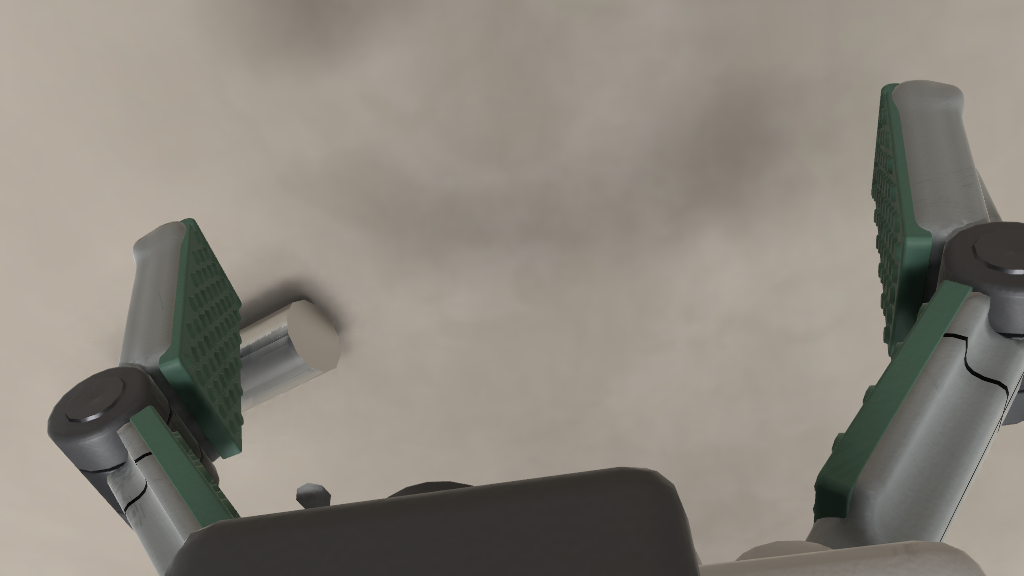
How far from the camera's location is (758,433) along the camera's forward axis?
1.042 feet

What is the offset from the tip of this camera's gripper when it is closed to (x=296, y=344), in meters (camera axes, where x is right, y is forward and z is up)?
(-0.077, 0.098, -0.037)

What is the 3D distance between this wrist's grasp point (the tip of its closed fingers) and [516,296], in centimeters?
11.7

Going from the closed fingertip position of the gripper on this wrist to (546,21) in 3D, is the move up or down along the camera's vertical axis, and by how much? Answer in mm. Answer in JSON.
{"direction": "up", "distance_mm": 57}

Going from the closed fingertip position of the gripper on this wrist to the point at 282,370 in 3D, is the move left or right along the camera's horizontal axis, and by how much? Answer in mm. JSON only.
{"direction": "left", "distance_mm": 83}

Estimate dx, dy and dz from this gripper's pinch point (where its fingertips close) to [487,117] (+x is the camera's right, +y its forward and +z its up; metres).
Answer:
(-0.011, 0.072, 0.034)

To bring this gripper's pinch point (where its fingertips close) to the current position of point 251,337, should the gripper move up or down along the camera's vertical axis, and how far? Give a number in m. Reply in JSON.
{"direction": "down", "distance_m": 0.035}

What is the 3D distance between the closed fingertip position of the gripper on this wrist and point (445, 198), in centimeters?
9.4

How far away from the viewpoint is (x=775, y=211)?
249 millimetres

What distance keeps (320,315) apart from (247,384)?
0.114 ft

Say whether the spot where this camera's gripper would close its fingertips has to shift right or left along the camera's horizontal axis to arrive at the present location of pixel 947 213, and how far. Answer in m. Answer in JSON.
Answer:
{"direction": "right", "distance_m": 0.059}

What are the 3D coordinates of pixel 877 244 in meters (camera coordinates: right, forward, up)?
(0.067, 0.138, 0.008)

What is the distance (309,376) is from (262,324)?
2.5 cm

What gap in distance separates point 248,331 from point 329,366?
31mm

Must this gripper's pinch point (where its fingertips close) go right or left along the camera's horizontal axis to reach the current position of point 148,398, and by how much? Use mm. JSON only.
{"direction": "left", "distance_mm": 59}

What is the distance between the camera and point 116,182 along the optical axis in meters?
0.244

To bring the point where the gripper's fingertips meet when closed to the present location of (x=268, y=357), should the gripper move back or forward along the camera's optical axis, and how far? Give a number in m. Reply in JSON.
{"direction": "forward", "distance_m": 0.100}

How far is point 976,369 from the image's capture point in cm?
9.3

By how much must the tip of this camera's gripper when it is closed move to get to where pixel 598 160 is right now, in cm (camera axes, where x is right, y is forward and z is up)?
(2.4, 8.1, 2.3)

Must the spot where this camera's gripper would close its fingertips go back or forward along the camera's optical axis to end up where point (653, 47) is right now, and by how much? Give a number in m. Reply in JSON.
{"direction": "forward", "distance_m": 0.058}
